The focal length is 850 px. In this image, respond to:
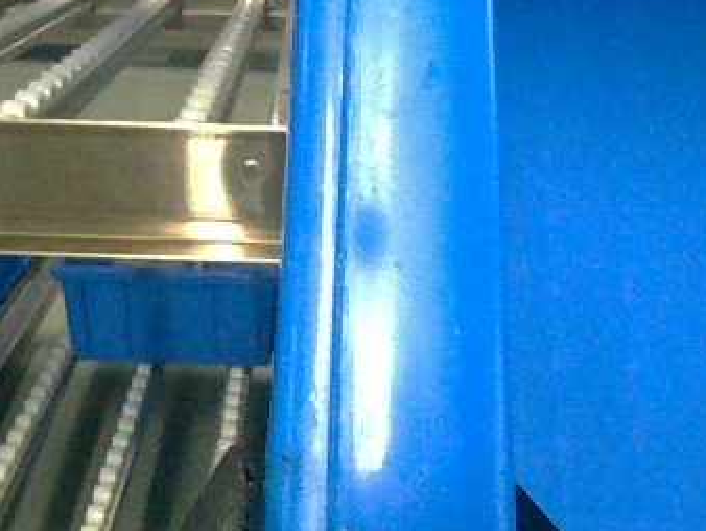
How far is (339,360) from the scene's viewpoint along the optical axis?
77 millimetres

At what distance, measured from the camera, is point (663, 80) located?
0.267 m

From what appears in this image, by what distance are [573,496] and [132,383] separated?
1.249 metres

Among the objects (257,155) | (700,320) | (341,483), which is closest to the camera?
(341,483)

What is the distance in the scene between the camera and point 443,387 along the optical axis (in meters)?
0.075

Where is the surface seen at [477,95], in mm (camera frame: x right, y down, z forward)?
(12, -17, 85)

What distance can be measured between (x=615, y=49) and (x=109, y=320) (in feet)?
3.709

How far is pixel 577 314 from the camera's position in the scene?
0.247 meters

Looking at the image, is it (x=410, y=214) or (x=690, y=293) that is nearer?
(x=410, y=214)

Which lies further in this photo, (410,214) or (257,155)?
(257,155)

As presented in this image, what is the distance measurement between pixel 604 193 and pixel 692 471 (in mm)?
83

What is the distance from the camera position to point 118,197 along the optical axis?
0.599m

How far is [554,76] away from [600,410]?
0.336 feet

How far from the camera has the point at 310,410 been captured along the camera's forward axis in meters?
0.077

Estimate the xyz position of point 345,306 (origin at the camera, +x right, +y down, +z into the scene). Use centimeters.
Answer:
(-0.1, 0.4, 7.9)

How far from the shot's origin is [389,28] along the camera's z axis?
0.088 m

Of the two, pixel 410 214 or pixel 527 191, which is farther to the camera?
pixel 527 191

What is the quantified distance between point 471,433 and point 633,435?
0.585ft

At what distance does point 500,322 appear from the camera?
0.076m

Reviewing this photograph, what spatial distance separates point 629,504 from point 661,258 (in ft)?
0.239

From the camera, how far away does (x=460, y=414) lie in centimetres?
7.3

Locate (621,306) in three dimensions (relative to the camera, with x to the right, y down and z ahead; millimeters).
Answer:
(77, 12, 250)

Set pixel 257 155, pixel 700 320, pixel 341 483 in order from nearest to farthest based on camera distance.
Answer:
1. pixel 341 483
2. pixel 700 320
3. pixel 257 155
